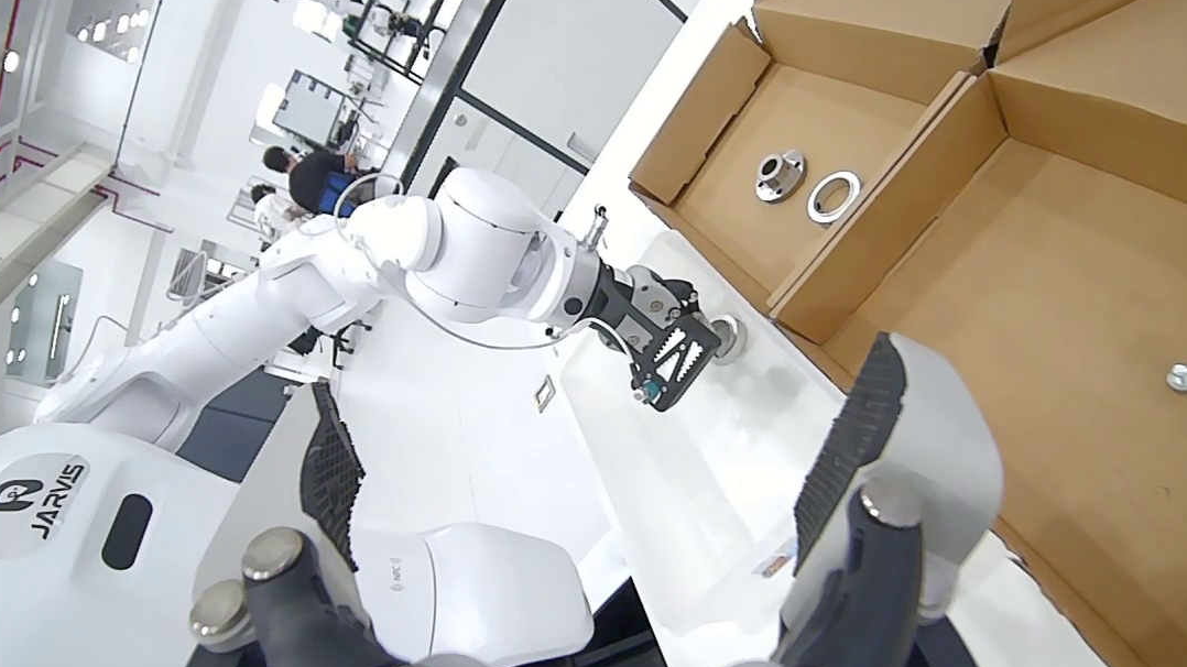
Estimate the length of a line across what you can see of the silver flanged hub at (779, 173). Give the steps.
Real size ≈ 5.8 cm
Endpoints: (757, 196), (800, 153)
Apparent size = √((800 - 757)² + (196 - 153)²) = 61 px
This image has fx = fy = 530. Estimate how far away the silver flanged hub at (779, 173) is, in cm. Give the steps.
Depth = focal length × real size / apparent size = 530 × 5.8 / 61 = 50.4 cm
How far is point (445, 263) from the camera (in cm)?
38.1
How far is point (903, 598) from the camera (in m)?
0.064
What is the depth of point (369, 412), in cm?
431.4
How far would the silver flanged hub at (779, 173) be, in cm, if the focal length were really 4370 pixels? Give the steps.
Depth = focal length × real size / apparent size = 4370 × 5.8 / 61 = 415.5 cm
